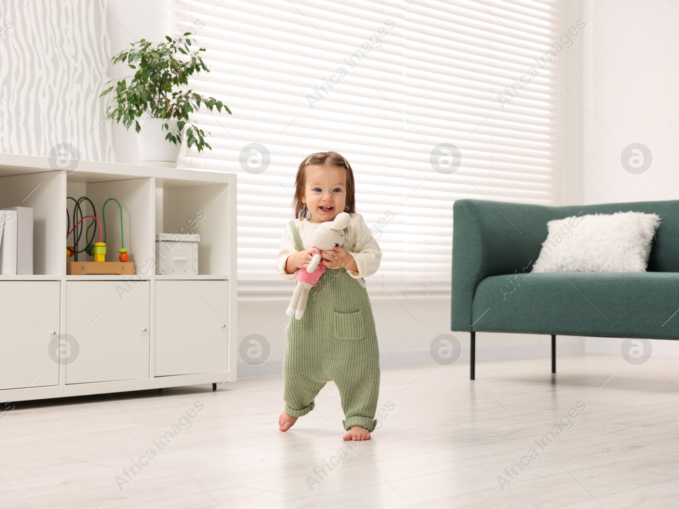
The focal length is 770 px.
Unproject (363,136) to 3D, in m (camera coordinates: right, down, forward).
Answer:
(0.12, -0.57, 3.73)

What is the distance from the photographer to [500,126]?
4.41 metres

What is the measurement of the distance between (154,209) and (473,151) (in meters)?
2.16

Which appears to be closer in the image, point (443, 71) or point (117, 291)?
point (117, 291)

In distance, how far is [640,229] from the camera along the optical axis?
3076 millimetres

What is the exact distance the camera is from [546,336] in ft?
15.0

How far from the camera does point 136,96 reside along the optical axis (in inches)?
107

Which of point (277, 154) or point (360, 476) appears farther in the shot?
point (277, 154)

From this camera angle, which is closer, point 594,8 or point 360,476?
point 360,476

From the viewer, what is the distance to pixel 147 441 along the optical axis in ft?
5.86

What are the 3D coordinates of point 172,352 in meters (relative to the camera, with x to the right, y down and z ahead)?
(-0.57, 0.34, 2.66)

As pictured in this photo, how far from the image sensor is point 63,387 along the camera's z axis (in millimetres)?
2390

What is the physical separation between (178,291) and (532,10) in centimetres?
302

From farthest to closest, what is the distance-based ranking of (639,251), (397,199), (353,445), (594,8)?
(594,8) → (397,199) → (639,251) → (353,445)

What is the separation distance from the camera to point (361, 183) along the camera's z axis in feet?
12.1

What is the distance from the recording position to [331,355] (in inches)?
71.0

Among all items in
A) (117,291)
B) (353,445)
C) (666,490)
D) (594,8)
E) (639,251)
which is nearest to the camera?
(666,490)

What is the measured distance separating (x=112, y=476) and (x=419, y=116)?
2.92 m

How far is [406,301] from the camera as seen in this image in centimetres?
389

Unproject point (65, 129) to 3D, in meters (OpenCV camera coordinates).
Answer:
(-1.01, -0.46, 2.84)

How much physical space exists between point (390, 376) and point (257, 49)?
5.01ft

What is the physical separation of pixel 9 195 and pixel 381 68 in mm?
1937

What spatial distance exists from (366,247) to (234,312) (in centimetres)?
112
